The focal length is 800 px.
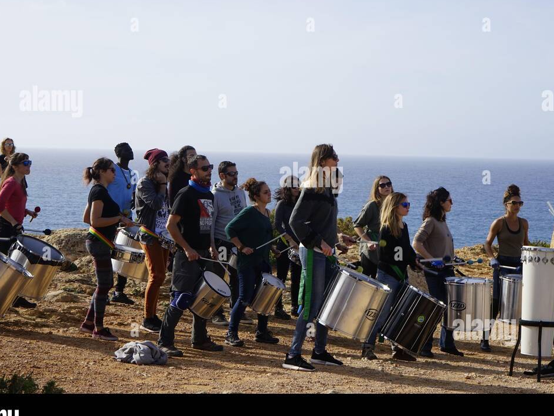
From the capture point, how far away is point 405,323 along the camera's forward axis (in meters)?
7.77

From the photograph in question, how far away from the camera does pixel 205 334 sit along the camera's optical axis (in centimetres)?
815

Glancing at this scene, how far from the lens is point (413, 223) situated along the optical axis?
57512 mm

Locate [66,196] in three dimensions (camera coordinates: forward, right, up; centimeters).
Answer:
(7350, -1902, 106)

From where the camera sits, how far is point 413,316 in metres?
7.75

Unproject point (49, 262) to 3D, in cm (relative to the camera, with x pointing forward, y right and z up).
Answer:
(841, -235, -56)

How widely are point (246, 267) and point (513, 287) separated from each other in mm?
2885

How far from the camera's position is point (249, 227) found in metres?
8.55

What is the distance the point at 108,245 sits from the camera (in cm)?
816

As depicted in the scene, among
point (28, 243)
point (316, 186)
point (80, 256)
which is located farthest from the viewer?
point (80, 256)

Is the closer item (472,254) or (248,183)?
(248,183)

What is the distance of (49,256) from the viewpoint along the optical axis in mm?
8446

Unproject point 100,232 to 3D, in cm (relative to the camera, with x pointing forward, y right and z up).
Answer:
(806, -175, -24)

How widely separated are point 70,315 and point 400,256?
4.05m

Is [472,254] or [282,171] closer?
[282,171]

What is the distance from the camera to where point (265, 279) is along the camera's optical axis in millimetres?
8414

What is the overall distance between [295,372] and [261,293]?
4.59 ft

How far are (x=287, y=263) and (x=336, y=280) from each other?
3.50 m

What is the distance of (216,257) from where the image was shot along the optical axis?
858 cm

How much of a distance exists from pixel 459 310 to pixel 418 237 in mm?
910

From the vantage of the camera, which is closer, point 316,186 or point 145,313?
point 316,186

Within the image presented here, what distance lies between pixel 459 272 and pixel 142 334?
3.60 meters

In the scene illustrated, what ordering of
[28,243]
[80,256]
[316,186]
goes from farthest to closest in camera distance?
[80,256]
[28,243]
[316,186]
